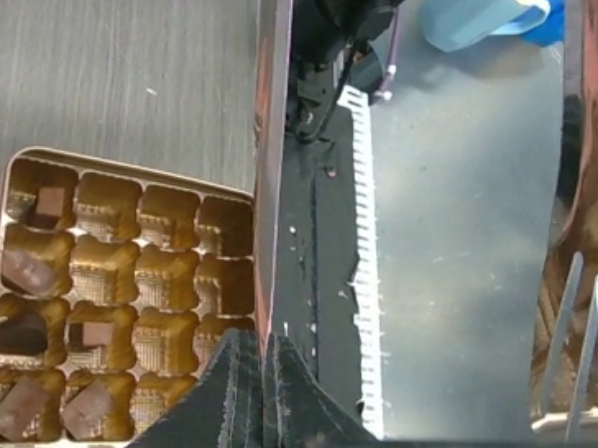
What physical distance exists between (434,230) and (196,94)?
0.27 metres

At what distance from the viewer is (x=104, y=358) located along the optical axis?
419 millimetres

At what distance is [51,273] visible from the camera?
1.351ft

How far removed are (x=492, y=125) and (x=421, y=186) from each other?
161mm

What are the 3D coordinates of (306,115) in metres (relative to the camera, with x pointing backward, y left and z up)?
(-0.587, -0.006, 0.096)

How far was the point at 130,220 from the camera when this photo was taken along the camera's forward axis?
45.3 centimetres

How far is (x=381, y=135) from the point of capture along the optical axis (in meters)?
0.66

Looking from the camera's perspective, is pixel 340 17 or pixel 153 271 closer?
pixel 153 271

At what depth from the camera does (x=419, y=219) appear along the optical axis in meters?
0.65

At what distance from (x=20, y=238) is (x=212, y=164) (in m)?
0.18

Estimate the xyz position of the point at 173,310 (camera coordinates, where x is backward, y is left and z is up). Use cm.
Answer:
(-44.8, 8.8, -6.1)

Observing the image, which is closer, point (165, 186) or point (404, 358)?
point (165, 186)

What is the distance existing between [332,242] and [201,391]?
475mm

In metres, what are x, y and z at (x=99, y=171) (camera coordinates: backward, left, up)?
(-0.420, 0.131, 0.034)

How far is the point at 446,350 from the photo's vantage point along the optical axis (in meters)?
0.61

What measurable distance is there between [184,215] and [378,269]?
203 millimetres

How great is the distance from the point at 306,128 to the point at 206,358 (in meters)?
0.23

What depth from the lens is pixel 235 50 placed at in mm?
587

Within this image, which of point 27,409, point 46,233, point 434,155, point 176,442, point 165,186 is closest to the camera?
point 176,442

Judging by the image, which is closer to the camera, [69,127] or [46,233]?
[46,233]

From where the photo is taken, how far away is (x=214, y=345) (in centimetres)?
46.4

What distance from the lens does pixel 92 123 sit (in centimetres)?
48.4

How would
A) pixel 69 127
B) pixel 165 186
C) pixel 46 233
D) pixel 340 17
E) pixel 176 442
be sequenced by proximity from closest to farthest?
pixel 176 442 → pixel 46 233 → pixel 165 186 → pixel 69 127 → pixel 340 17
